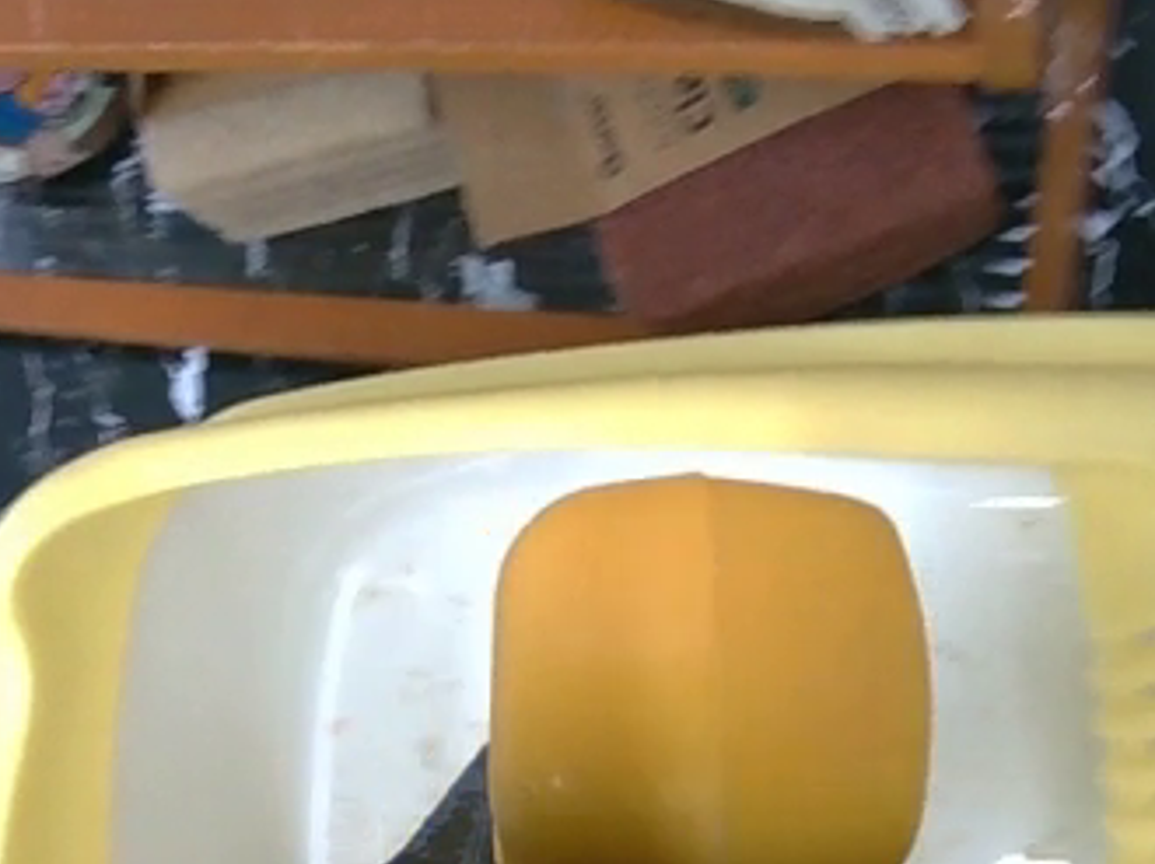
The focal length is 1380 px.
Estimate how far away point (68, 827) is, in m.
0.368
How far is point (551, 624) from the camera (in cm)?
8.3
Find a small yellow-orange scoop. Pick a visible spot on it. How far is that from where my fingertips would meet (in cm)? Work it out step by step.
Where the fingertips would meet: at (655, 785), depth ≈ 14.9 cm
Small yellow-orange scoop: at (708, 764), depth ≈ 8.0 cm
Forward = object depth − fingertip depth = 8.0 − 14.9 = -6.9 cm
Right of the fingertips ≈ 0.4 cm
Down from the fingertips ≈ -1.0 cm
Straight-line distance = √(forward² + right² + down²) = √((-6.9)² + 0.4² + (-1.0)²) = 7.0 cm
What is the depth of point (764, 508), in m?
0.084
